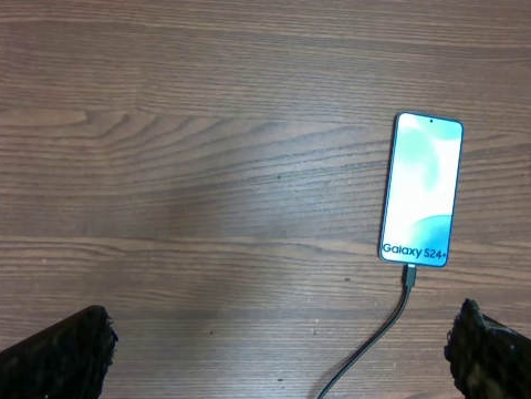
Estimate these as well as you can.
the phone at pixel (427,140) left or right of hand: right
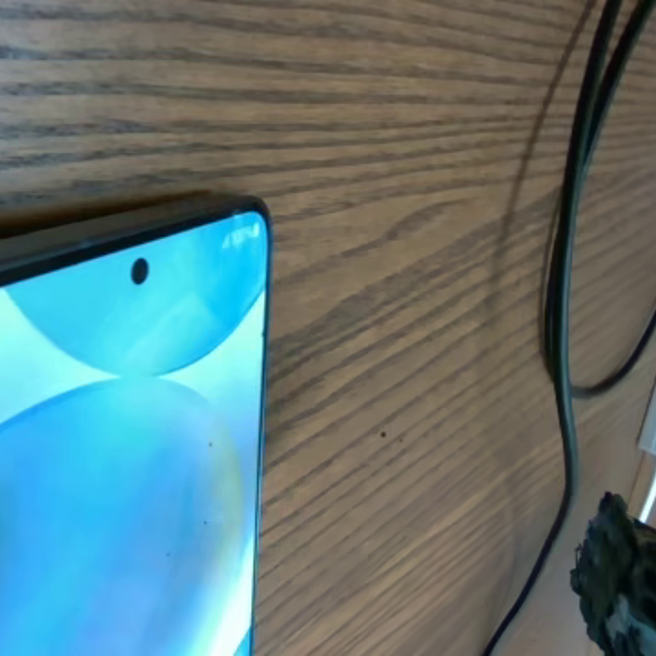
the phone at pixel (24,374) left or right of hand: left
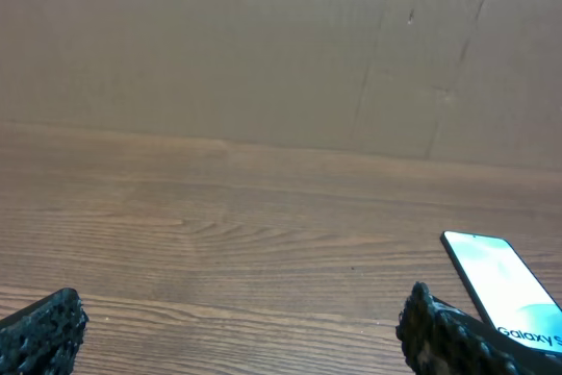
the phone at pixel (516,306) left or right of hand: right
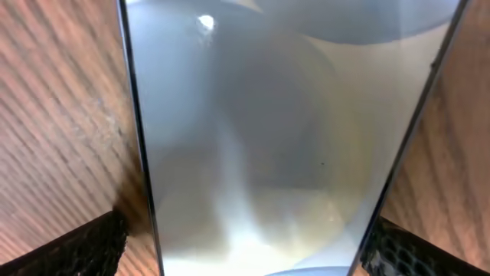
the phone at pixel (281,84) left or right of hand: right
